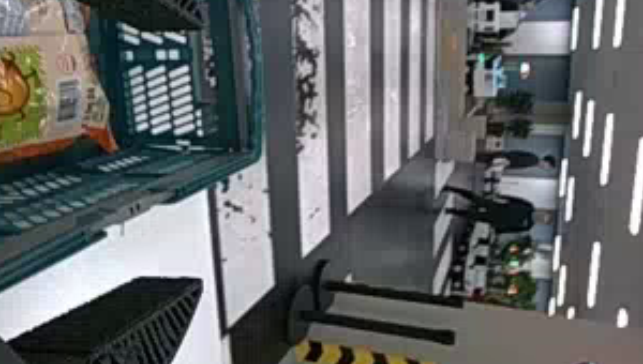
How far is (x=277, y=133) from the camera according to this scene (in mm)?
2336

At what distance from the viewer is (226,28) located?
414mm

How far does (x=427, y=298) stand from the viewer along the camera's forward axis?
2.763 metres

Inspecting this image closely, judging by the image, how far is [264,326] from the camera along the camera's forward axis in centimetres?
238.9

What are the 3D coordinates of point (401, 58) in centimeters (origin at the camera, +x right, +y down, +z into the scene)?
(78.6, -120.3, 441.7)

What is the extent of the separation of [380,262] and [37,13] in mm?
4115

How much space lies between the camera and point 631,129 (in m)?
6.138

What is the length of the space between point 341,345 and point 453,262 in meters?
7.071

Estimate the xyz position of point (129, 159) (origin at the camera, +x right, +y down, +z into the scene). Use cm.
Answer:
(-17.5, -2.2, 44.8)

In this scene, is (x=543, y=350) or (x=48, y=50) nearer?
(x=48, y=50)

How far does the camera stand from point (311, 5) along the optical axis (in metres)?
2.554

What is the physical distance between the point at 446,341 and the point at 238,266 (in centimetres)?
109.9

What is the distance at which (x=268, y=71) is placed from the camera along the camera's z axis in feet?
7.259

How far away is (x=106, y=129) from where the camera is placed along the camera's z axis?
0.418 meters

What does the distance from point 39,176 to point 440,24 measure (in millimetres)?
6387

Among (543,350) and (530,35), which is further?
(530,35)

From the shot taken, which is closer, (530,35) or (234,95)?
(234,95)

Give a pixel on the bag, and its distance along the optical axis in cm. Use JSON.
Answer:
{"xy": [35, 93], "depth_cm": 33.6}

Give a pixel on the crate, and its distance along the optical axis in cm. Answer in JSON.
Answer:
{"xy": [241, 61], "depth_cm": 41.6}
